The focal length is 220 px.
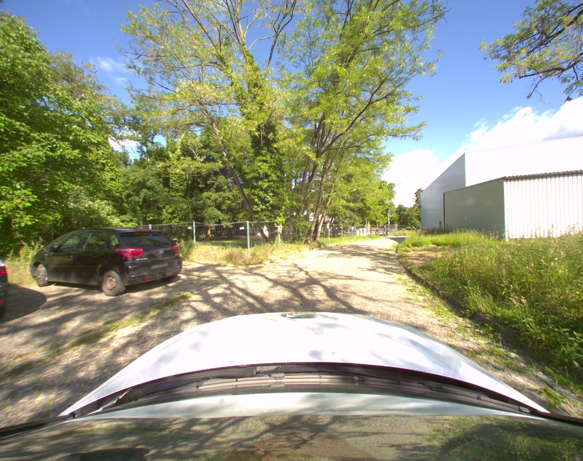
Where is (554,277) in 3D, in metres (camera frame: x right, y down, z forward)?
(4.16, 0.77, 3.51)

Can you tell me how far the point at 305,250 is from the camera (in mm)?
15744

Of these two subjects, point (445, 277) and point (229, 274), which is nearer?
point (445, 277)

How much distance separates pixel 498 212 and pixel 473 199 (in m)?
4.43

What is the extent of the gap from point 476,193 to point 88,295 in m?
24.2

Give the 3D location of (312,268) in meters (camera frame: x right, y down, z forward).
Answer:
(0.64, 1.53, 8.57)

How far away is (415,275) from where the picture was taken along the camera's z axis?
23.2 ft

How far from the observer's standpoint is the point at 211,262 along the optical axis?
10.8 meters

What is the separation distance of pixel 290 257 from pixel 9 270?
33.7ft

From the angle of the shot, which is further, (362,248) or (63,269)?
(362,248)

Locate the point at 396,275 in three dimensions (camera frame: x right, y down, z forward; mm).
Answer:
(3439, 1547, 7440)

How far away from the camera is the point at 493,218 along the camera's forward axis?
50.7ft

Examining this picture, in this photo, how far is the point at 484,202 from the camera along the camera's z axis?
1672 cm

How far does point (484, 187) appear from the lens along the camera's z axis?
16.6 meters

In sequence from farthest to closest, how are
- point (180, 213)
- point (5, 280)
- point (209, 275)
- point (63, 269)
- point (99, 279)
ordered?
point (180, 213), point (209, 275), point (63, 269), point (99, 279), point (5, 280)

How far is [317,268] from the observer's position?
27.9 feet

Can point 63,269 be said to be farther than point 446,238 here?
No

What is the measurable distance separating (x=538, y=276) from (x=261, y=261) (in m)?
8.91

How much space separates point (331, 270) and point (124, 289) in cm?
615

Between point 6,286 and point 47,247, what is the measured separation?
11.0 ft

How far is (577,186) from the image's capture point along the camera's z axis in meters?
12.6

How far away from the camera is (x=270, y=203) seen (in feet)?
43.0

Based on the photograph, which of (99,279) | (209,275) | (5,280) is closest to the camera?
(5,280)
